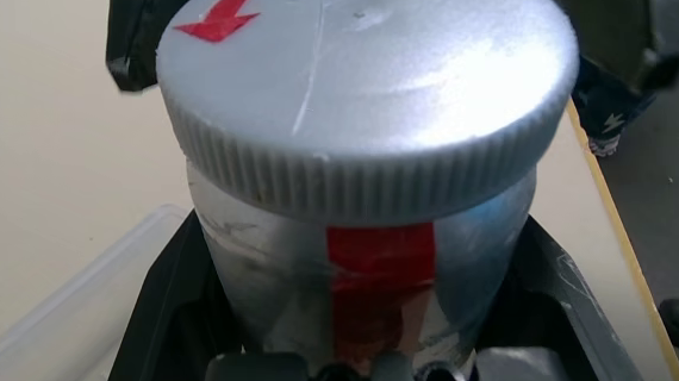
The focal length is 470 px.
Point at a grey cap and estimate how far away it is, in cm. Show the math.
Pixel: (393, 85)
Edges: (161, 85), (572, 85)
Span in pixels = 572 - 161 = 411 px
Physical span ≈ 5.4 cm
Depth = focal length * physical span / span in pixels = 470 * 5.4 / 411 = 6.2 cm
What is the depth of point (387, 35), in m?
0.067
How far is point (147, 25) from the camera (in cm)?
9.3
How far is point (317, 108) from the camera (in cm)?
5.7
